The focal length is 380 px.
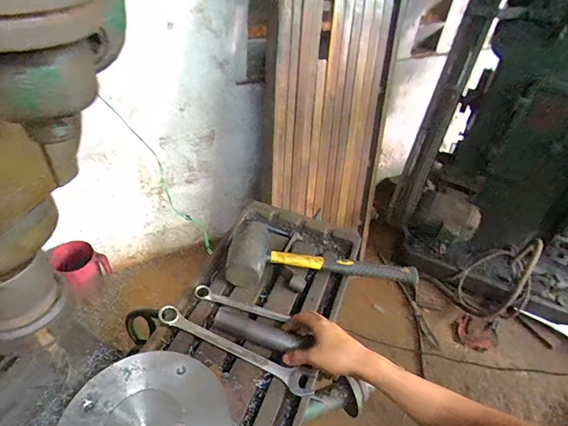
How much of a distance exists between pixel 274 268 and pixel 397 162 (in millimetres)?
1940

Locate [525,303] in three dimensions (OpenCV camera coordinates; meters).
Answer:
(1.162, 0.437, 1.835)

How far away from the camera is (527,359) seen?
5.666 ft

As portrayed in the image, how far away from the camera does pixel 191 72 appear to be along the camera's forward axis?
1405 mm

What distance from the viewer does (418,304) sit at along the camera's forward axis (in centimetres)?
183.9

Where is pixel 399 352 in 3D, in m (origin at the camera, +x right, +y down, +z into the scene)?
(0.484, 0.586, 1.600)

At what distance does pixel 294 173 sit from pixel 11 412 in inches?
44.11

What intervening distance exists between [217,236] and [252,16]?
102.8 cm

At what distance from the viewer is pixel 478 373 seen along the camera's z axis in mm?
1585

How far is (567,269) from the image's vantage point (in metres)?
1.933

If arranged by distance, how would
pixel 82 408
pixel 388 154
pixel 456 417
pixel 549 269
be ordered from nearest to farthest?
pixel 82 408 < pixel 456 417 < pixel 549 269 < pixel 388 154

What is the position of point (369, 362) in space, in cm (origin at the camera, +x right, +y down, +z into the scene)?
(11.0, 19.3, 49.0)

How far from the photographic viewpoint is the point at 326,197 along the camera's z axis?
1604mm

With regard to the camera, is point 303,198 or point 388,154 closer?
point 303,198

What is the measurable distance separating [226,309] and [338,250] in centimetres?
29.1

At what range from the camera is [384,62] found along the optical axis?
133.2 centimetres

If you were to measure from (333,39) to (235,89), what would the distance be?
1.395 feet

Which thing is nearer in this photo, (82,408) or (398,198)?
(82,408)

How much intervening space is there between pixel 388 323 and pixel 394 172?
1132mm

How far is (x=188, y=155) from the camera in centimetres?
163.1

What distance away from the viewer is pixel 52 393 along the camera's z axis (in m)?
0.670

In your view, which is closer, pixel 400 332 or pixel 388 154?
pixel 400 332

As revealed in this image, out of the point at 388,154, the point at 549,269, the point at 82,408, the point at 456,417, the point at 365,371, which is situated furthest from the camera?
the point at 388,154
